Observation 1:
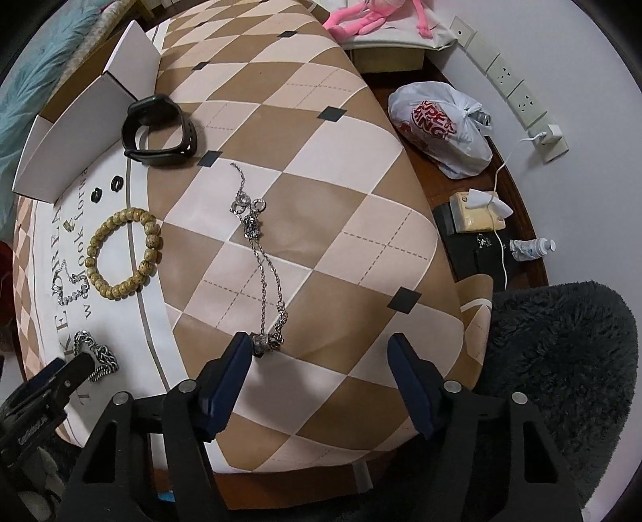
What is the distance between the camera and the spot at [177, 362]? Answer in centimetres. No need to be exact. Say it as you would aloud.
thirteen centimetres
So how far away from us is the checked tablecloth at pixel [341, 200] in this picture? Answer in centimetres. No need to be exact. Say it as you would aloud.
thirteen centimetres
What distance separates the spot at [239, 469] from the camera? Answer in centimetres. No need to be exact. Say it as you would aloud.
thirteen centimetres
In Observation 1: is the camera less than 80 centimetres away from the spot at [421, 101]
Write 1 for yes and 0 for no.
1
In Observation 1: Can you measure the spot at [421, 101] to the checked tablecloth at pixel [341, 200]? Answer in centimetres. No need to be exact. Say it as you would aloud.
fifty-three centimetres
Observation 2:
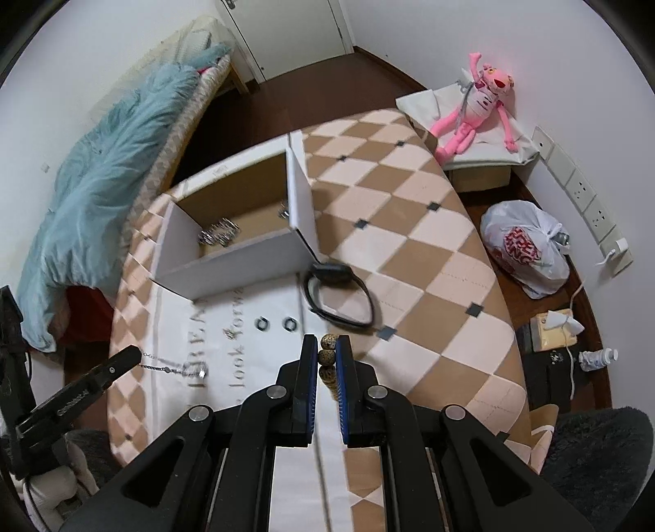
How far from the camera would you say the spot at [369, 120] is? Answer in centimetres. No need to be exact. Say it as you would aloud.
thirty-five centimetres
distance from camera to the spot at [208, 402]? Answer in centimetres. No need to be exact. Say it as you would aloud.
twenty-three centimetres
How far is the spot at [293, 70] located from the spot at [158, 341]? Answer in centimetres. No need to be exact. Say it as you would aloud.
two hundred forty-eight centimetres
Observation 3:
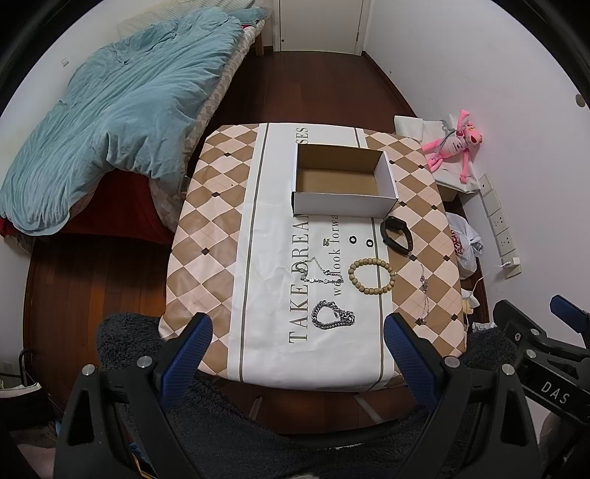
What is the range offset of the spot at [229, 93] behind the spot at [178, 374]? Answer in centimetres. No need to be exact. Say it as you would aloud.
one hundred twenty-six centimetres
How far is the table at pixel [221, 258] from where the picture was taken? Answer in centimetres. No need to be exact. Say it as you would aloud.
thirty-eight centimetres
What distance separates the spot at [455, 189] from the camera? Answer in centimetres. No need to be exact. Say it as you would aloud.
seventy-nine centimetres
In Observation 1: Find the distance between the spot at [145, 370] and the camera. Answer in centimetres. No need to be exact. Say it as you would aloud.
thirteen centimetres
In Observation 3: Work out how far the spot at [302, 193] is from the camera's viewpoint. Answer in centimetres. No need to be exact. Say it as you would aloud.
thirty-six centimetres
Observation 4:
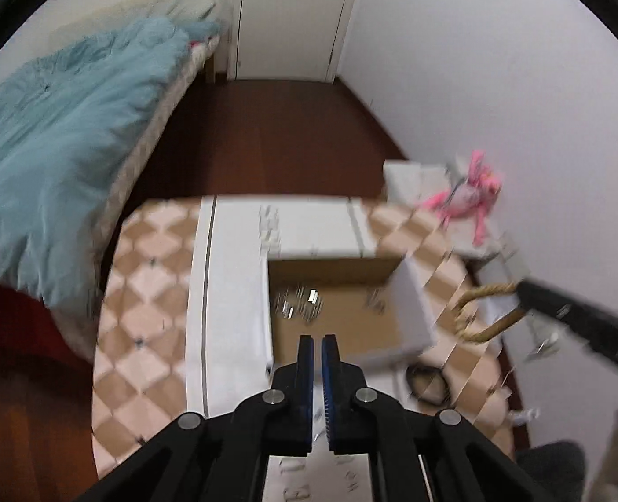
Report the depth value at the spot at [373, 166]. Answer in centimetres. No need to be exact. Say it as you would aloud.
one hundred thirty-eight centimetres
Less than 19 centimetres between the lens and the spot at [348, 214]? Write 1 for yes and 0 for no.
0
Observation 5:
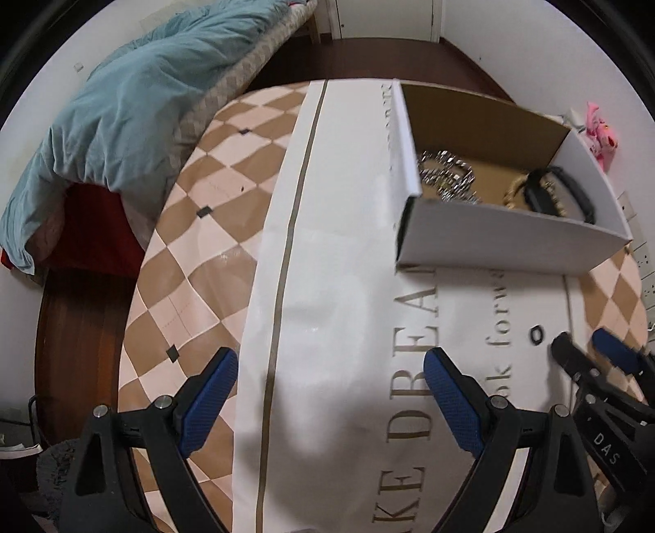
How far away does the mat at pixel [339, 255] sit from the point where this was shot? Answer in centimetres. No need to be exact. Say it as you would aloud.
seventeen centimetres
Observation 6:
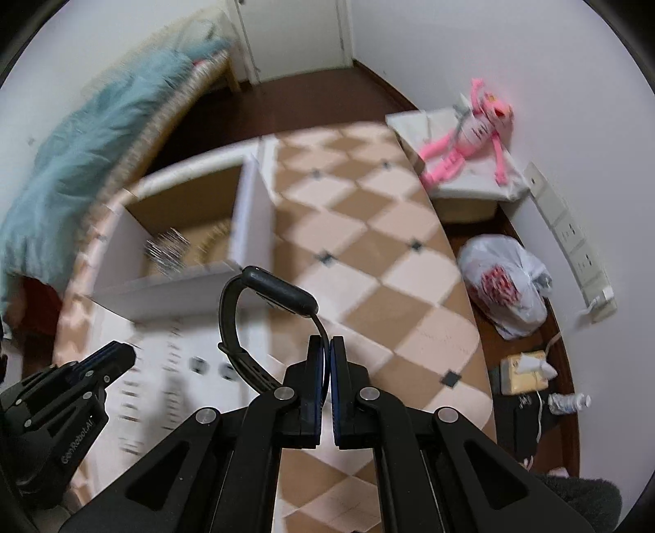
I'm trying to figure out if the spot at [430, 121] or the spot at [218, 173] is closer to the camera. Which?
the spot at [218, 173]
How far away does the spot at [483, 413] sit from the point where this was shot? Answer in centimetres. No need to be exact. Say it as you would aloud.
fifteen centimetres
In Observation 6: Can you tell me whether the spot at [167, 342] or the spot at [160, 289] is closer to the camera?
the spot at [160, 289]
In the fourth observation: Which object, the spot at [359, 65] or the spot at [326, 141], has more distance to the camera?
the spot at [359, 65]
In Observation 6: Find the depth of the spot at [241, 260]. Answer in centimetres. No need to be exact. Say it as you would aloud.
fifteen centimetres
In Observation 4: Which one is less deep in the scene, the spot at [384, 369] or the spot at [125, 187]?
the spot at [384, 369]
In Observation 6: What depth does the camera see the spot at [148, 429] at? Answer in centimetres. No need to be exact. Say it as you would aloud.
sixteen centimetres
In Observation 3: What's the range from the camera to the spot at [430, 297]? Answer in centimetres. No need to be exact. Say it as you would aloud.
thirty-six centimetres
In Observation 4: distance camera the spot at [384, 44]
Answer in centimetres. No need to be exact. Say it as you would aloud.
one hundred thirty centimetres
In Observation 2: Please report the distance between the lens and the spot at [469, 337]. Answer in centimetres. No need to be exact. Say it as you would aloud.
nineteen centimetres
